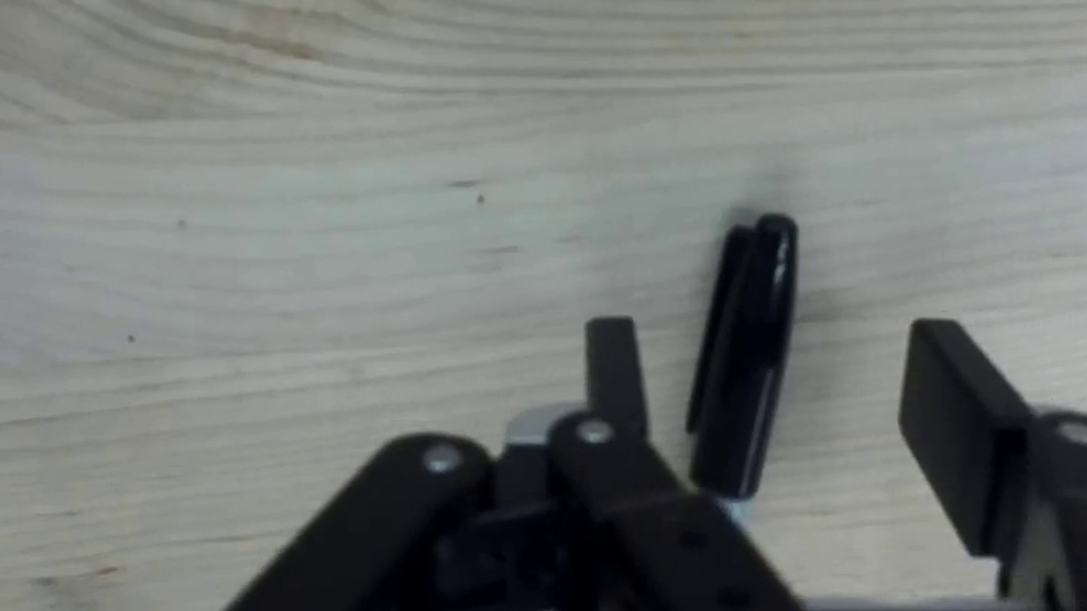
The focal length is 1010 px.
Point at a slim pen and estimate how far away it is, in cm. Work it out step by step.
Location: (755, 361)
Edge pixels: (702, 346), (785, 363)
Apparent size = sqrt((785 - 702)^2 + (363 - 346)^2) = 85 px
Physical size: about 1.5 cm
Distance = focal length * physical size / apparent size = 1010 * 1.5 / 85 = 17.8 cm
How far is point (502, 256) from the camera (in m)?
0.18
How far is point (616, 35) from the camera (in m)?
0.17
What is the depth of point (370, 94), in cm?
16.8
